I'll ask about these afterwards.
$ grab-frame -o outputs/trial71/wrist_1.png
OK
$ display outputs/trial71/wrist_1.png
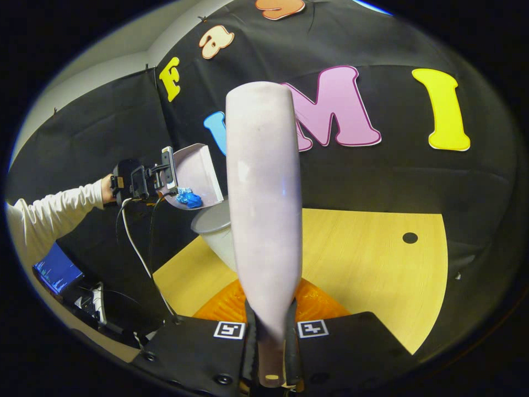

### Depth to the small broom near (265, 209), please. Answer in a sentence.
It's roughly 8.5 cm from the lens.

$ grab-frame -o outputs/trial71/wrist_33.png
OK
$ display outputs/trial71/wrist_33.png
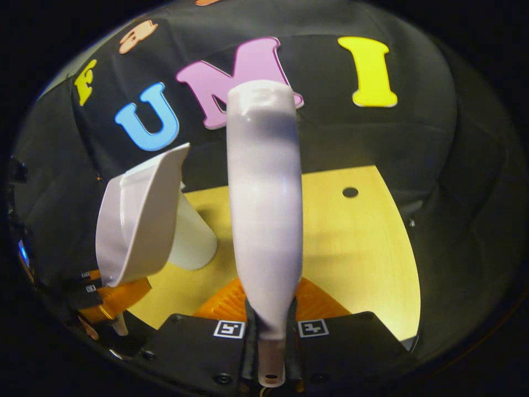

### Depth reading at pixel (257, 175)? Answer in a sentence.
Pixel (257, 175) sits about 8.3 cm away.

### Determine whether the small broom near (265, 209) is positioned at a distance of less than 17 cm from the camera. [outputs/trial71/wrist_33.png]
Yep.

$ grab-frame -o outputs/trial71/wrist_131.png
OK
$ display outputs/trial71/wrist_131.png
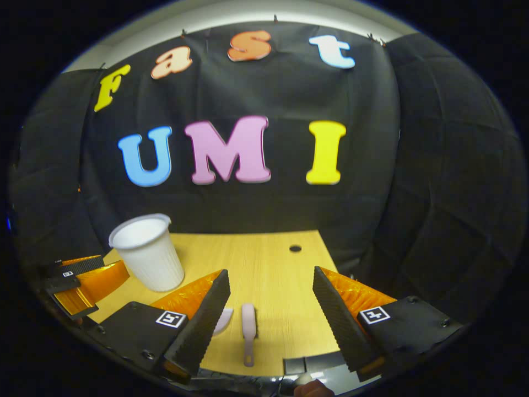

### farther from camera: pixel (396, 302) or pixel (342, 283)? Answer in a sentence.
Pixel (342, 283) is further.

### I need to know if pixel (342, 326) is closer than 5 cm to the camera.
Nope.

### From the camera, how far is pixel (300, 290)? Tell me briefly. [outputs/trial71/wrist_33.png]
Estimated at 10.0 cm.

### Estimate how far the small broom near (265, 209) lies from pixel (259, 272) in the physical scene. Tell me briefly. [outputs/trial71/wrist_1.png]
Best guess: 3.9 cm.

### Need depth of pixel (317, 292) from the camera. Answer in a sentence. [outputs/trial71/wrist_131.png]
It's 12.3 cm away.

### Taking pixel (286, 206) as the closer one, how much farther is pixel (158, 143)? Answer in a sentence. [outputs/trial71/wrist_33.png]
Pixel (158, 143) is 52.6 cm farther back.

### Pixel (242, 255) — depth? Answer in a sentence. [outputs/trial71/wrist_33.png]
The camera is 9.1 cm from pixel (242, 255).

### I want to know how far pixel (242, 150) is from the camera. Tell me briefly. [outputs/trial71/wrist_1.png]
Close to 8.5 cm.

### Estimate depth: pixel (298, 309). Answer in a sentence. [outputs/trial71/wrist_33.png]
Pixel (298, 309) sits about 7.9 cm away.

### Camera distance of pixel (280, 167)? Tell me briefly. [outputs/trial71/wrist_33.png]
About 8.4 cm.

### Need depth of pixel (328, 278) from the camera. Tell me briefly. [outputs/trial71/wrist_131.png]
Somewhere near 11.5 cm.

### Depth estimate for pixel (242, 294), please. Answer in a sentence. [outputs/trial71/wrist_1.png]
I'd estimate 9.6 cm.

